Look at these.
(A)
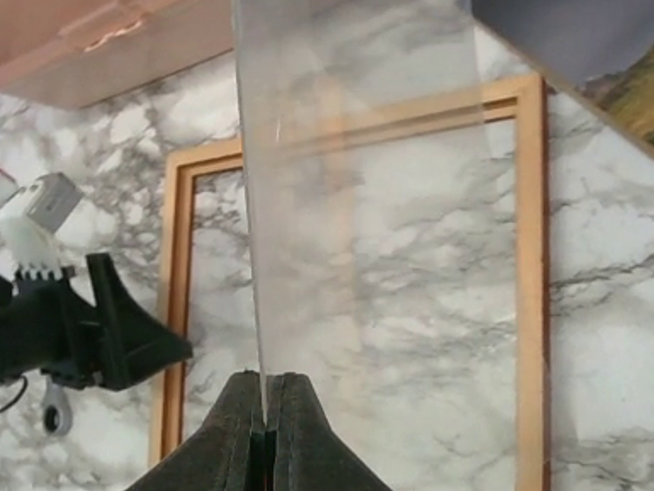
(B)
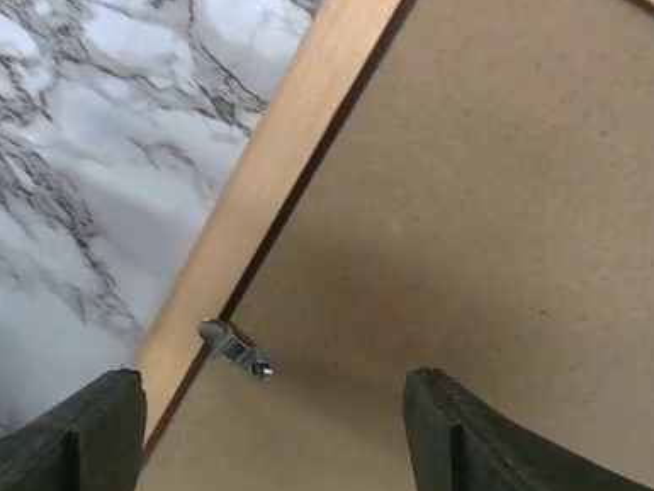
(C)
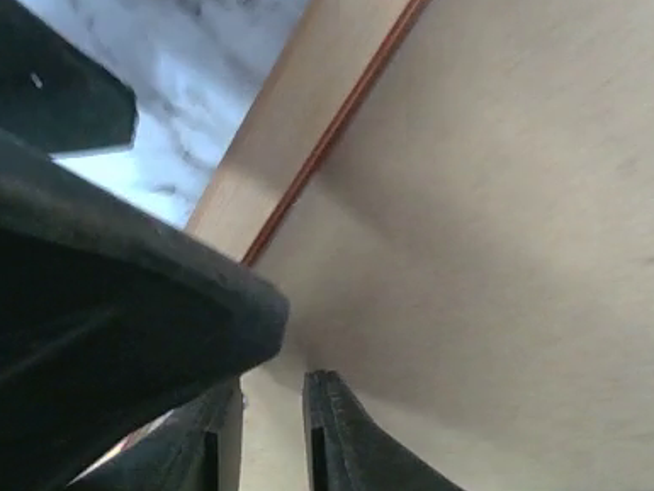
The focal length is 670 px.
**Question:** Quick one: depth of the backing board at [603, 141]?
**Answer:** 11.7 centimetres

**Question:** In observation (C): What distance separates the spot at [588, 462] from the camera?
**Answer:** 14.1 centimetres

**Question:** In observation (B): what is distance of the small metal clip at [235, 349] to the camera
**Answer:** 17.1 centimetres

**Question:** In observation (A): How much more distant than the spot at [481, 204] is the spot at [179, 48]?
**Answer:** 12.9 centimetres

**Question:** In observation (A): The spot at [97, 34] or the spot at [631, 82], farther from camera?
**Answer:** the spot at [97, 34]

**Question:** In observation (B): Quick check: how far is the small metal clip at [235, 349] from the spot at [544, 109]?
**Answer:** 9.3 centimetres

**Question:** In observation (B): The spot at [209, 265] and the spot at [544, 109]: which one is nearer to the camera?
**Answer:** the spot at [544, 109]

